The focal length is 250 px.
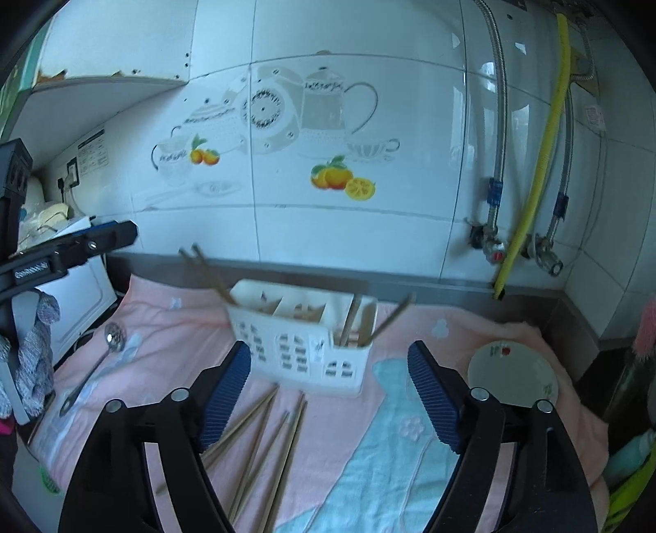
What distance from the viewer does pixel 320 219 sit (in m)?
0.401

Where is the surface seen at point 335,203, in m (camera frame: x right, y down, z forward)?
(0.013, -0.119, 0.383)

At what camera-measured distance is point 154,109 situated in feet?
1.038

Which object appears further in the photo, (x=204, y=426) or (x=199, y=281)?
(x=199, y=281)

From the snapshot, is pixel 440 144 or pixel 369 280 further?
pixel 369 280

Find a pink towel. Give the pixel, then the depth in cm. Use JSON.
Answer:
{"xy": [172, 328], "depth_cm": 44.1}

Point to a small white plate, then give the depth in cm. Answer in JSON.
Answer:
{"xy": [512, 376], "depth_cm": 33.1}

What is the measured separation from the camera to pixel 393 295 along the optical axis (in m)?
0.422

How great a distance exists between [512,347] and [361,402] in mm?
305

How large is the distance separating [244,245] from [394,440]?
40.7 centimetres

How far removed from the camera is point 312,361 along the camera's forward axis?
315 millimetres

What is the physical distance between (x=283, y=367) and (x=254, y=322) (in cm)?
8.3

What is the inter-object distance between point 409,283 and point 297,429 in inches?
11.33

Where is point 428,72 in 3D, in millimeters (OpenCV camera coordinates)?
(145, -296, 250)

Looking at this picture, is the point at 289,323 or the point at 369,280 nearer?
the point at 289,323

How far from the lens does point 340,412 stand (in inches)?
12.76

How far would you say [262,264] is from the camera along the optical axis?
1.489 feet

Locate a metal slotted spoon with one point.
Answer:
[94,369]

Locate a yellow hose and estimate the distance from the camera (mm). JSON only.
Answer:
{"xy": [533, 197], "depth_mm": 279}

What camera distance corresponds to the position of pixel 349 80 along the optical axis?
0.278 metres

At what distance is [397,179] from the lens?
34.8 centimetres

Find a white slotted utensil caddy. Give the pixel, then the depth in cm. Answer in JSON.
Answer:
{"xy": [303, 349], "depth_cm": 30.6}
